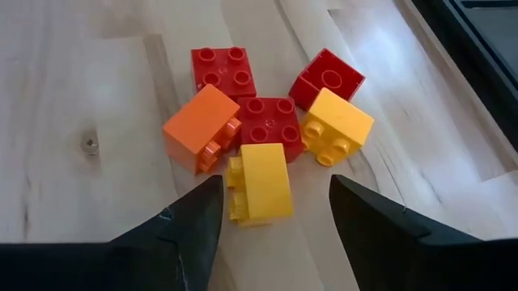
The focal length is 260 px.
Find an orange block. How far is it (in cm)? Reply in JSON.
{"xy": [200, 129], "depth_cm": 11.3}
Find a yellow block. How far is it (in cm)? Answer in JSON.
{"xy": [337, 124], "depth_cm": 13.0}
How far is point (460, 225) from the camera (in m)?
0.159
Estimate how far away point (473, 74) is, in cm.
21.2
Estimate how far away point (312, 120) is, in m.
0.133
